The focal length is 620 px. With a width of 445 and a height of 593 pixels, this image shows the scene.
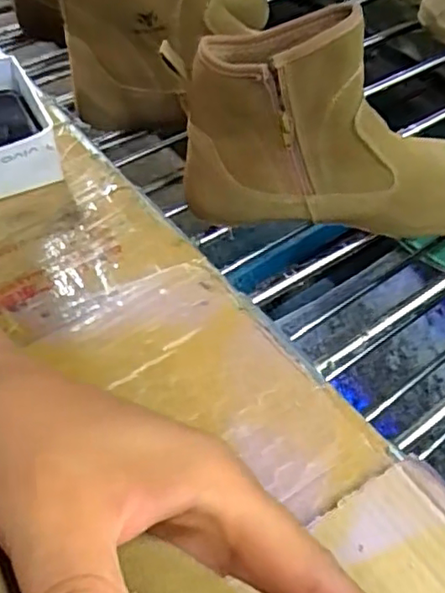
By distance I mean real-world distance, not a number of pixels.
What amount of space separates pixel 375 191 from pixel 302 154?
0.063 m

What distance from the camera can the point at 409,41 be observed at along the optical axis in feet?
3.489

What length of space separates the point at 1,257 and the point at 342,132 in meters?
0.249

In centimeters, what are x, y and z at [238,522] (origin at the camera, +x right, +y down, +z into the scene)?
(0.5, 6.2, 17.2)

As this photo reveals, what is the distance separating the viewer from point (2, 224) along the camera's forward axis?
1.435 ft

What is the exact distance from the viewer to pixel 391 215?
1.530 ft

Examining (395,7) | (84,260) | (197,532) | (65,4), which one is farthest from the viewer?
(395,7)

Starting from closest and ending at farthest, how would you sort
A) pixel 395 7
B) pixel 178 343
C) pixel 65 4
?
pixel 178 343 < pixel 65 4 < pixel 395 7

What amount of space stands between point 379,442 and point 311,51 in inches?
9.37

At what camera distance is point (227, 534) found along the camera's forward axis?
173mm

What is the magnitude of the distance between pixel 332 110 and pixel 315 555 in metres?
0.314

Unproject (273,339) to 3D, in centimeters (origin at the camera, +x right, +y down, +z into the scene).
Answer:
(3.1, 2.6, 38.4)

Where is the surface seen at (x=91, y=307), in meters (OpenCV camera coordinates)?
(-0.083, 0.007, 0.395)

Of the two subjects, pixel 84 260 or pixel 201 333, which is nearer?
pixel 201 333

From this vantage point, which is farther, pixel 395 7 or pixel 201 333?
pixel 395 7

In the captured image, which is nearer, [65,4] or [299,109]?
[299,109]

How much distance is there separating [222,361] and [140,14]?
29.0 centimetres

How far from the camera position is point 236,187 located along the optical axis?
436 millimetres

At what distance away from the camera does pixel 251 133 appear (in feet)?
1.410

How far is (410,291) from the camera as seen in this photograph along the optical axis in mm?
999

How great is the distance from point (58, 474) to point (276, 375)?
22.3 centimetres

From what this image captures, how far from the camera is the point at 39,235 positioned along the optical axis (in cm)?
43.6

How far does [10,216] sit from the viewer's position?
0.443 metres
